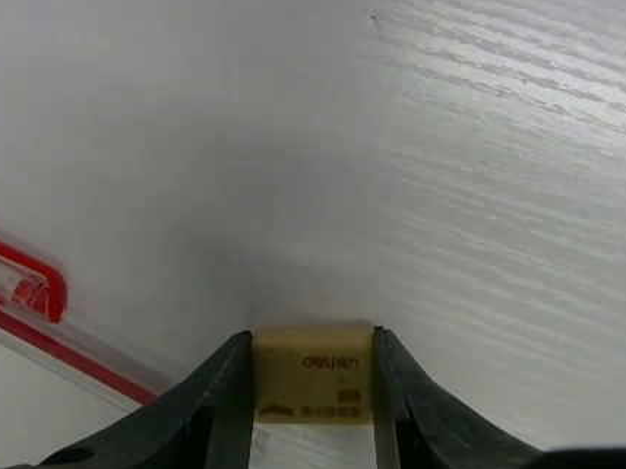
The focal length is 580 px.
Estimate depth: the spot at [66, 282].
(A) 104 cm (B) 29 cm (C) 55 cm (D) 15 cm
(D)
The spot at [149, 247] from the spot at [68, 6], distance?
(A) 6 cm (B) 12 cm (C) 25 cm
(A)
Compute the depth of the spot at [242, 453] in camera coordinates.
(A) 12 cm (B) 6 cm
(A)
Say the depth of the spot at [525, 336].
(A) 5 cm (B) 9 cm (C) 3 cm (D) 15 cm
(D)
What is the depth value of the spot at [577, 136]?
(A) 14 cm (B) 4 cm (C) 8 cm (D) 25 cm
(A)
